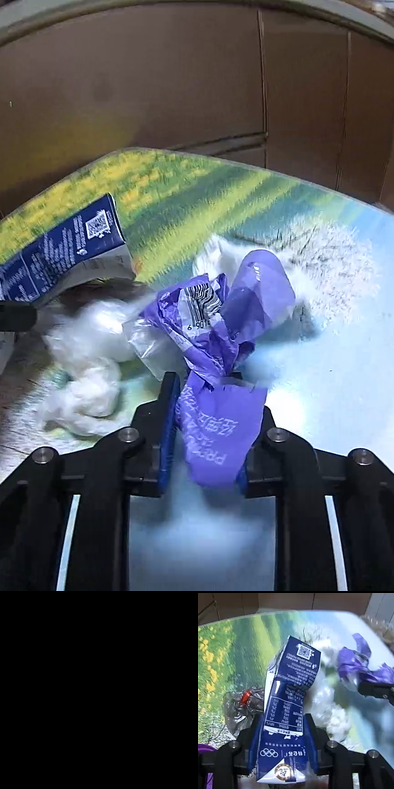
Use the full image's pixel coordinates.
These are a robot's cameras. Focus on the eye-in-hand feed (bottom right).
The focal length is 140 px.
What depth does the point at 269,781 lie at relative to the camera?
7.9 centimetres

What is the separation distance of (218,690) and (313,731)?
157 millimetres

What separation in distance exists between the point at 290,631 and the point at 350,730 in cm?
22.0

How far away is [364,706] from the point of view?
201 mm

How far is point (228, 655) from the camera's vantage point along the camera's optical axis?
0.225m

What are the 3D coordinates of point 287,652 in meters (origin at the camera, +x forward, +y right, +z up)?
(0.129, -0.008, 0.036)

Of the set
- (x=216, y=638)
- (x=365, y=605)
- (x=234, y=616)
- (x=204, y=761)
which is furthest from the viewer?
(x=365, y=605)

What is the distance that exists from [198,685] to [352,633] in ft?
1.113

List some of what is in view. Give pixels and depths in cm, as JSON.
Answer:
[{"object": "red scrap", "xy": [243, 702], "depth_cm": 15.1}, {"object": "crushed dark blue milk carton", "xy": [292, 686], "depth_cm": 12.4}]

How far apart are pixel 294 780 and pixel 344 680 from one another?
0.419ft

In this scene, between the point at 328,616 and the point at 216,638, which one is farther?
the point at 328,616

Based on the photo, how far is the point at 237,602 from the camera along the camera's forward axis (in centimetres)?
63.9

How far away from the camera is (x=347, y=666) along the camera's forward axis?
0.160 m

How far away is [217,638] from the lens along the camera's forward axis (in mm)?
248

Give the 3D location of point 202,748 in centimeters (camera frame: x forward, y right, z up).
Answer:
(12.2, -10.1, -6.7)

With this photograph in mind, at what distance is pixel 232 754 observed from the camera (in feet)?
0.220

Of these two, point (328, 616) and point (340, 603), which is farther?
point (340, 603)

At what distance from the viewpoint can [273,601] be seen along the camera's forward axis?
3.210 ft
